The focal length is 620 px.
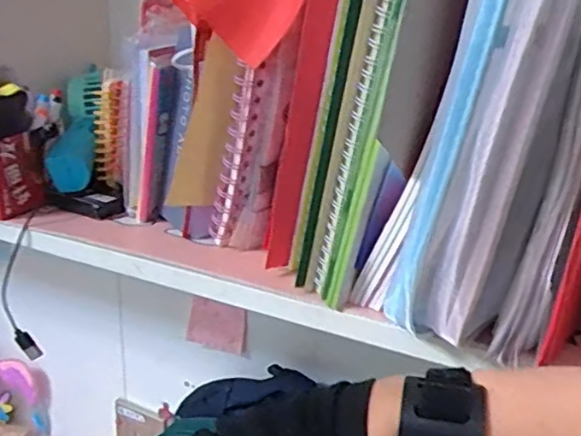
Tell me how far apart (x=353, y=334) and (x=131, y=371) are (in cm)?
52.0

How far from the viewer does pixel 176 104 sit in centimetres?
51.7

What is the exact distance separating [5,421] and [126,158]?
65.6 cm

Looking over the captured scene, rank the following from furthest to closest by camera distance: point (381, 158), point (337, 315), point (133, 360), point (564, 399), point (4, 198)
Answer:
point (133, 360)
point (4, 198)
point (337, 315)
point (381, 158)
point (564, 399)

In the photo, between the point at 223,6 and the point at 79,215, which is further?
the point at 79,215

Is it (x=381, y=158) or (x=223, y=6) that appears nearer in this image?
(x=381, y=158)

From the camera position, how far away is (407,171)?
354 mm

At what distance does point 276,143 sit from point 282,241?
0.072 meters

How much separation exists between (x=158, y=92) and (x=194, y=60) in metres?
0.060

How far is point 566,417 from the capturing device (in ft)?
0.851

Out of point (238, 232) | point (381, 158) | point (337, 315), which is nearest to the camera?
point (381, 158)

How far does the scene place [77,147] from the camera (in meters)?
0.589

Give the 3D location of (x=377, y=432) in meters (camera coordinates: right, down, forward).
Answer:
(0.038, 0.094, 0.273)

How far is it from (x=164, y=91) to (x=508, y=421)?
0.366 meters

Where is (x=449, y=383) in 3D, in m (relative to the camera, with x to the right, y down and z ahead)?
(0.071, 0.074, 0.278)

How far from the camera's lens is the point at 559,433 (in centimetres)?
25.6

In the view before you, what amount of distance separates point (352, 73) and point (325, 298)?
15.2cm

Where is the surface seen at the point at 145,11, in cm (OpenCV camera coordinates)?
(-12.2, -17.4, 52.5)

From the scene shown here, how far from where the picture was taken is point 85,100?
59.9 cm

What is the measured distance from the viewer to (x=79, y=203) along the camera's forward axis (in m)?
0.583

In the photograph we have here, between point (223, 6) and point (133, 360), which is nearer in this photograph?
point (223, 6)

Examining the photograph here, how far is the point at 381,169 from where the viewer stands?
36.5 cm

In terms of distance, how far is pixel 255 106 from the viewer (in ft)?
1.460
